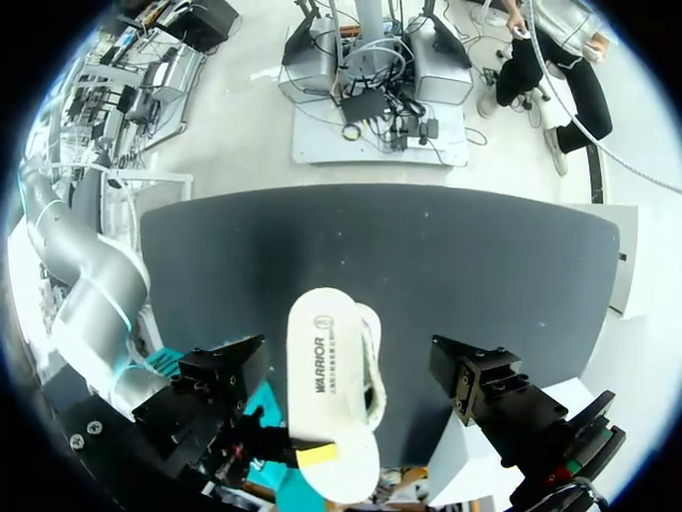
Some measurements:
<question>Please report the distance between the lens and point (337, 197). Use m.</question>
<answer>Estimated at 0.309 m.</answer>
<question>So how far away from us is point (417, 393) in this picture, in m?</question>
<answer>The camera is 0.351 m from point (417, 393).</answer>
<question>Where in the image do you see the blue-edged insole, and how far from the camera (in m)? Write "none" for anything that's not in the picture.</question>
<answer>none</answer>
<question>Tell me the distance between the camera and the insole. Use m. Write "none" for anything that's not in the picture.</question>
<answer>Depth: 0.178 m.</answer>
